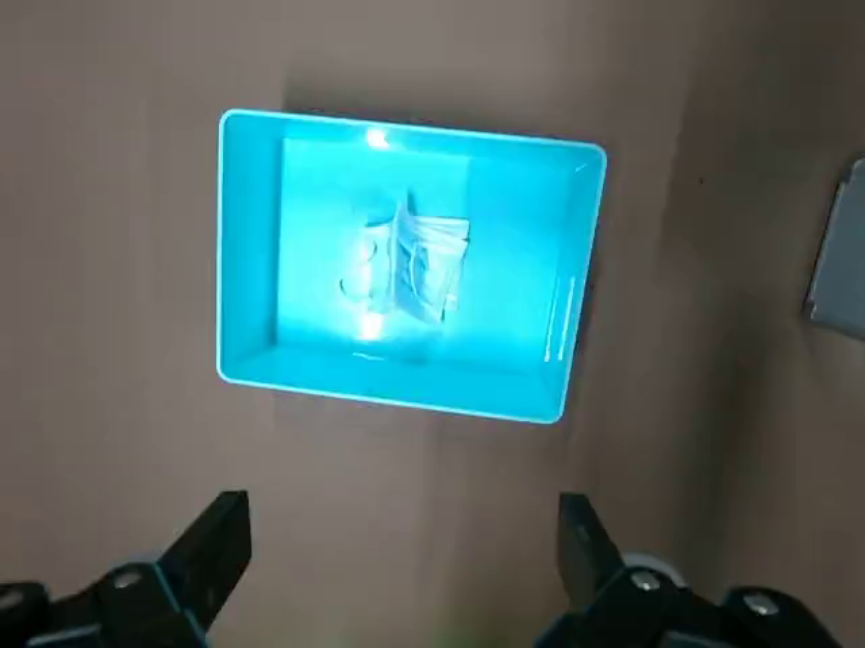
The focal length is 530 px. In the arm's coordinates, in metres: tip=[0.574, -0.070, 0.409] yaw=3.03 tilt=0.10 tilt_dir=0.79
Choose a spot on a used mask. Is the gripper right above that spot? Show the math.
Used mask: pixel (419, 263)
Where the gripper would land: (456, 303)
Offset right in the picture ~ -0.037 m
Offset up in the picture ~ 0.042 m
Picture right, in the arm's axes = (cos(yaw), sin(yaw)) = (cos(3.03), sin(3.03)) = (-0.994, 0.111)
Picture up, in the arm's axes = (-sin(yaw), cos(yaw)) = (-0.111, -0.994)
Move = offset right * picture right + offset up * picture up = -0.037 * (-0.994, 0.111) + 0.042 * (-0.111, -0.994) = (0.032, -0.046) m
Target = tip + move = (0.574, -0.070) + (0.032, -0.046) = (0.606, -0.116) m
Length of the move = sqrt(0.032**2 + (-0.046)**2) = 0.056 m
Lined up (within 0.02 m)? 0.056 >= 0.02, so no
